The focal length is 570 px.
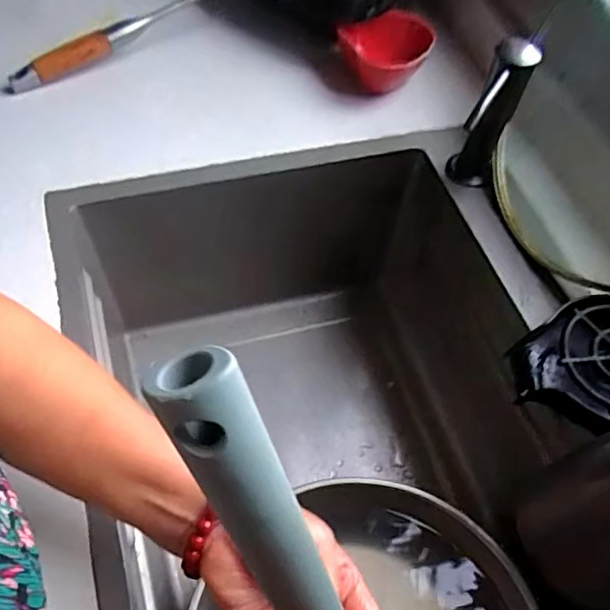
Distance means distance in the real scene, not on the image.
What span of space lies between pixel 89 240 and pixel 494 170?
16.19 inches

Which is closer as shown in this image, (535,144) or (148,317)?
(535,144)

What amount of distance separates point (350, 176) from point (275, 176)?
0.08 m

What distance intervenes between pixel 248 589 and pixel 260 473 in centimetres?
14.5

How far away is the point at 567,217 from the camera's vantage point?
60.8 cm

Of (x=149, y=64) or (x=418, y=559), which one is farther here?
(x=149, y=64)

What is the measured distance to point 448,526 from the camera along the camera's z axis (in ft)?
1.73

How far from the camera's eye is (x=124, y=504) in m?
0.31

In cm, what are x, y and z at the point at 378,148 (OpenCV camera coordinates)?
(7.4, -15.4, 65.7)

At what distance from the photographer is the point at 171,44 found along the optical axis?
2.418 ft

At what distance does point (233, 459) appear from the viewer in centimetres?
18.5

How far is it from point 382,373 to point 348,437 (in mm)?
89

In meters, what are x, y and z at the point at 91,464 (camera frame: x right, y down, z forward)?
(-0.123, 0.093, 0.307)

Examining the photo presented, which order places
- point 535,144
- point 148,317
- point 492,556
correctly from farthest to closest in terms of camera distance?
1. point 148,317
2. point 535,144
3. point 492,556

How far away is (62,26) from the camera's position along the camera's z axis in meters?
0.82

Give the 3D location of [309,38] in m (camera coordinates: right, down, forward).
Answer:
(0.001, -0.299, 0.754)

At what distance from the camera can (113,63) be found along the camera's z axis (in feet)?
2.34

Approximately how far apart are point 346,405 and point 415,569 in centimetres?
20.6

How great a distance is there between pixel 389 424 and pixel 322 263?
20.9 cm

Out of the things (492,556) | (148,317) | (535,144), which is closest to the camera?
(492,556)

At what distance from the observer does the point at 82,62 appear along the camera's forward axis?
0.65 m

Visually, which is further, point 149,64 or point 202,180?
point 149,64

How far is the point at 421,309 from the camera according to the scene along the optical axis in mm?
732
